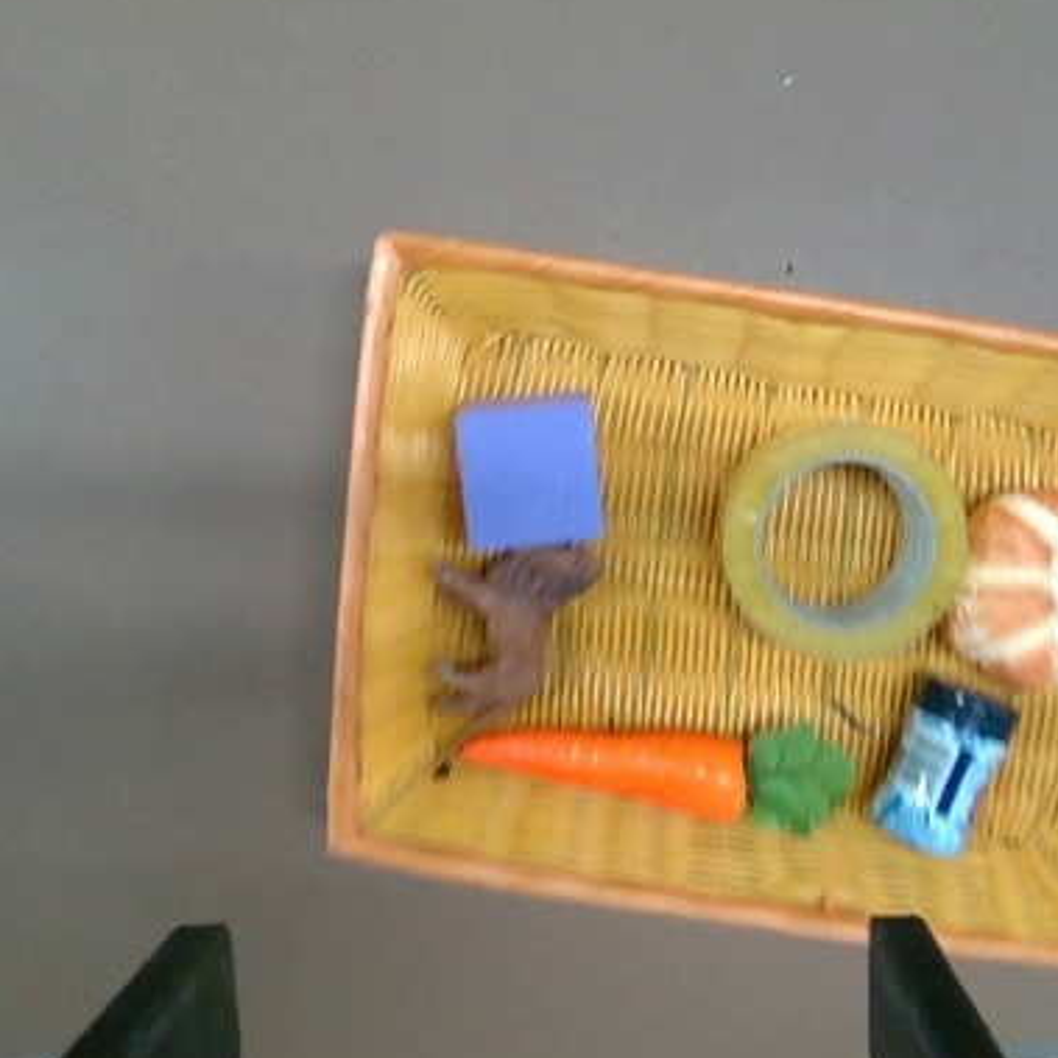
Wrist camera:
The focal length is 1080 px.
Q: Would you mind estimating how wide the tape is in m?
A: About 0.110 m.
Q: How far into the scene is the tape, counting from the camera in m?
A: About 0.496 m.
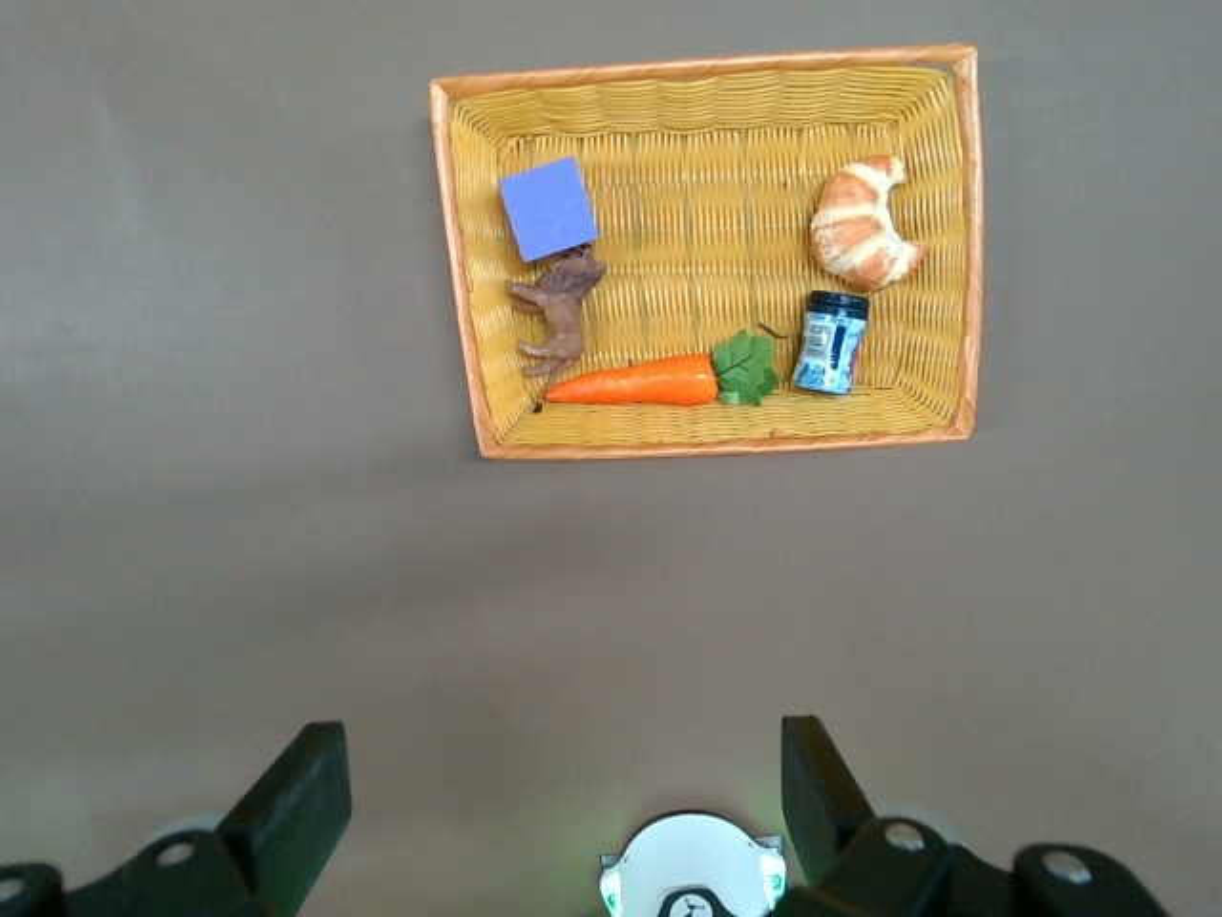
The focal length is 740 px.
Q: Would you mind estimating how wide the yellow basket is in m?
A: About 0.393 m.
Q: How far into the scene is the yellow basket, counting from the camera in m?
A: About 0.592 m.
